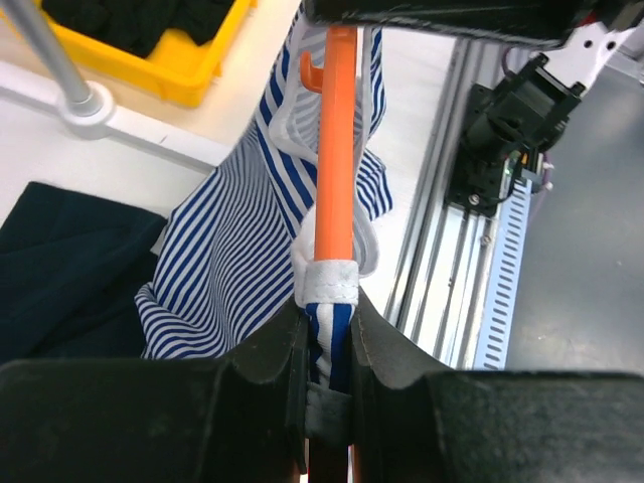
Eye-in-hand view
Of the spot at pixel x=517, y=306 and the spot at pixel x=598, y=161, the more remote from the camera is the spot at pixel x=598, y=161.
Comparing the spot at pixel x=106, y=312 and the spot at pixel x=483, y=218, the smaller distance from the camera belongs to the spot at pixel x=106, y=312.
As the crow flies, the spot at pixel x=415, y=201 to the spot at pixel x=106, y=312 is 14.4 inches.
